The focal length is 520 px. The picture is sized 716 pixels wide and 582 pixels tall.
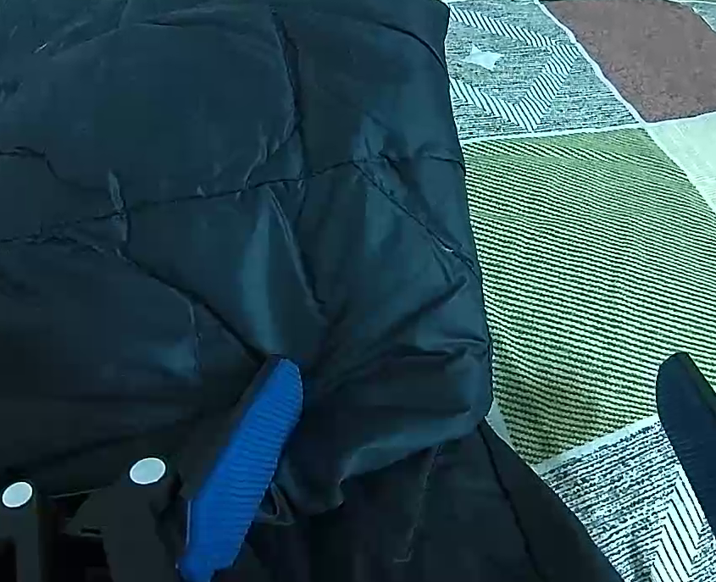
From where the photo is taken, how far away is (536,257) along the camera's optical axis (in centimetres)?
14.0

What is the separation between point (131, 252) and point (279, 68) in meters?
0.062

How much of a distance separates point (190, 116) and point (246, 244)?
4.2 cm

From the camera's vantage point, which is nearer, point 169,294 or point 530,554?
point 530,554

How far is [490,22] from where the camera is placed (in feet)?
0.686

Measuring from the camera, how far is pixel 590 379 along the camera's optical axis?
4.70 inches

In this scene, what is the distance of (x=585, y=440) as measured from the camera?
0.111m

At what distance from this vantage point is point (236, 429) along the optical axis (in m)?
0.087

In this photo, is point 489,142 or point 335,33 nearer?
point 335,33

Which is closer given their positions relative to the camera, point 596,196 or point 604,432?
point 604,432

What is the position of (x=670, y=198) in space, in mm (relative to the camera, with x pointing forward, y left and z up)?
(147, -101, 29)

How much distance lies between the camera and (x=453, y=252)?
0.390ft

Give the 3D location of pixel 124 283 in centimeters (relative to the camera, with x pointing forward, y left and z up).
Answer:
(11.8, 5.7, 0.0)

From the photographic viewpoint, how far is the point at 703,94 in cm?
17.8

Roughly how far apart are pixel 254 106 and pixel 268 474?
3.53 inches

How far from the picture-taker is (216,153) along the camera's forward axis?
0.416 feet

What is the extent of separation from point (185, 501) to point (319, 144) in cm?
8.8

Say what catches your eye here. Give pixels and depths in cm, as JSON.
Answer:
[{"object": "dark navy puffer jacket", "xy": [135, 203], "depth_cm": 12.5}]
